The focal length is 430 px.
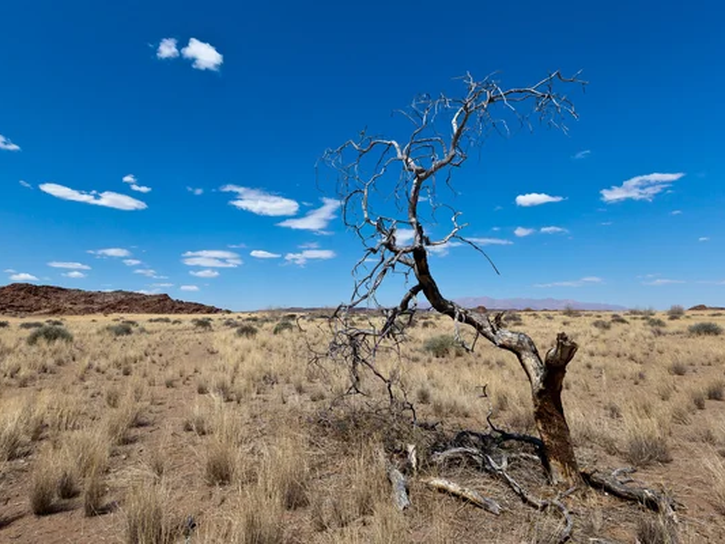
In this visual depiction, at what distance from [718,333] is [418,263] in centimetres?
2567

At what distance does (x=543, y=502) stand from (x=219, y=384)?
26.9 feet

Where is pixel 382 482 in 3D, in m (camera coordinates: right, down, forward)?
(0.20, 2.15, 4.40)

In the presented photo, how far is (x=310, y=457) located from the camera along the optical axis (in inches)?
215

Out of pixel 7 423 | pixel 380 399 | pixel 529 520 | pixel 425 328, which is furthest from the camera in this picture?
pixel 425 328

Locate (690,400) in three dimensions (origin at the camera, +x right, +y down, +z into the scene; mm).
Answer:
(6881, 2711, 9240)

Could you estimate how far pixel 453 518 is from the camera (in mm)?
3960

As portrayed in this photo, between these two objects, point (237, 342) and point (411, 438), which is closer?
point (411, 438)

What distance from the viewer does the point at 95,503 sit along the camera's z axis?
4241 mm

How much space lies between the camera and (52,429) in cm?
655

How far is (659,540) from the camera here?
3543 mm

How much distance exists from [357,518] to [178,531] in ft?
5.12

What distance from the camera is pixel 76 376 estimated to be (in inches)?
455

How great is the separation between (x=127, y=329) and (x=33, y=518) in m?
25.9

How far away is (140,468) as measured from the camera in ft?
16.8

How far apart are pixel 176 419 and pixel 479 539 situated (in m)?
6.11

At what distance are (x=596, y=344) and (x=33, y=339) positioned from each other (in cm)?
2499

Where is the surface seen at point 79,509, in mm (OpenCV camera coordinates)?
(-2829, 2374, 4218)

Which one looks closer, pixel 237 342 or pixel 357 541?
pixel 357 541

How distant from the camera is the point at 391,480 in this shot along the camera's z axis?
14.8 ft

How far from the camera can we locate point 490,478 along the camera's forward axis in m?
4.77

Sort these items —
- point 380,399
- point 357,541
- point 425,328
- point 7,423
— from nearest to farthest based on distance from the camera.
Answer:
point 357,541
point 7,423
point 380,399
point 425,328

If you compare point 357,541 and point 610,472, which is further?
point 610,472
